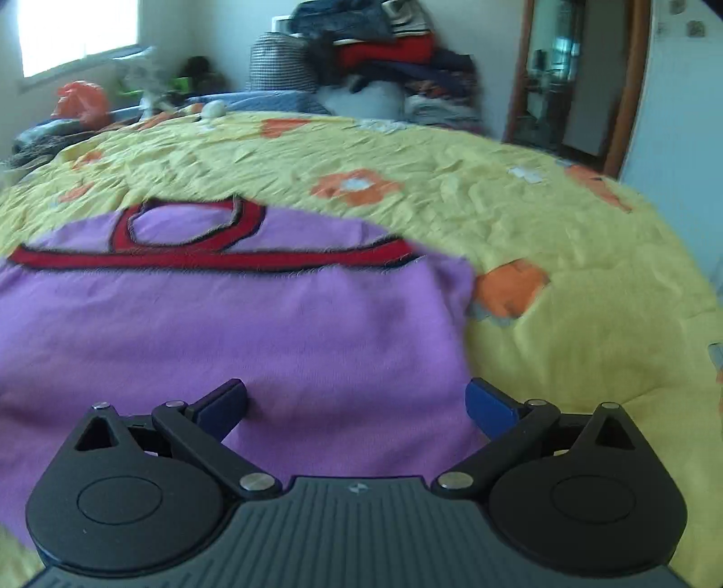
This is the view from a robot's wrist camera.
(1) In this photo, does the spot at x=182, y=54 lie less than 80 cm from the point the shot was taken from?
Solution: no
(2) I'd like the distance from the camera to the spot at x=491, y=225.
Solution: 30.0 cm
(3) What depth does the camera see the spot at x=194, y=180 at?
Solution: 36.6 cm
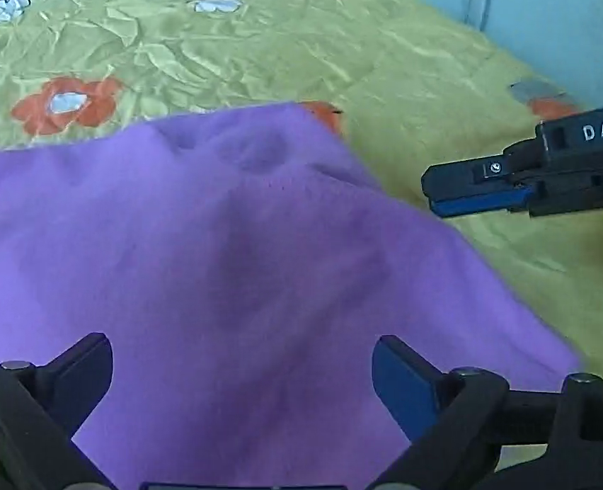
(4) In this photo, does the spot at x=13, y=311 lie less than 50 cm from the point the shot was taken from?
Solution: yes
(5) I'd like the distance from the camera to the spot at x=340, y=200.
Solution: 28.6 cm
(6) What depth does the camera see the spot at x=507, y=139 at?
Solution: 41.0 cm
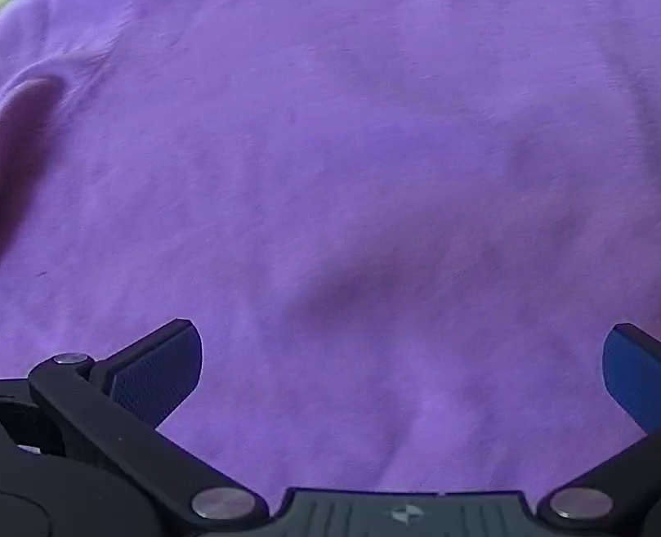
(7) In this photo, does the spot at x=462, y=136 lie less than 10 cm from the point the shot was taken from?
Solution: no
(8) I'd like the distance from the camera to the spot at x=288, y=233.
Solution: 20.5 cm
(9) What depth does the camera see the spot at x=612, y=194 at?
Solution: 19.0 cm
